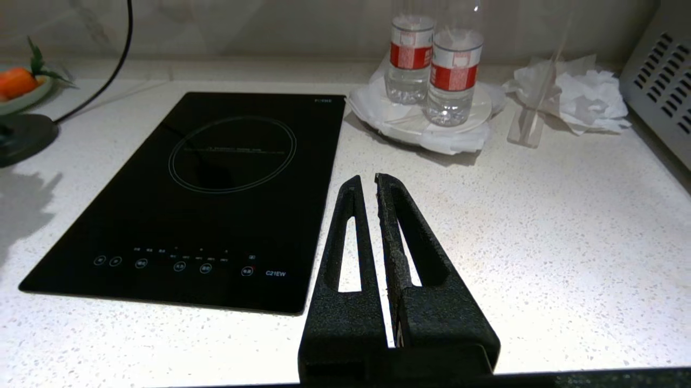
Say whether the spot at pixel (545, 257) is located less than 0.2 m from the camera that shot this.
no
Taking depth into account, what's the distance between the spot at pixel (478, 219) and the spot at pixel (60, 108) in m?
About 0.751 m apart.
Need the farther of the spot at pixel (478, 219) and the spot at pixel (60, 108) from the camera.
I'd go with the spot at pixel (60, 108).
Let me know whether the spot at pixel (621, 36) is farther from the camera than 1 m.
no
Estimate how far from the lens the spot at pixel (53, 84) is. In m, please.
About 0.680 m.
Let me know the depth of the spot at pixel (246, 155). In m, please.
That's 0.520 m.
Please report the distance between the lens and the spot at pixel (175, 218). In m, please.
Looks like 0.433 m.
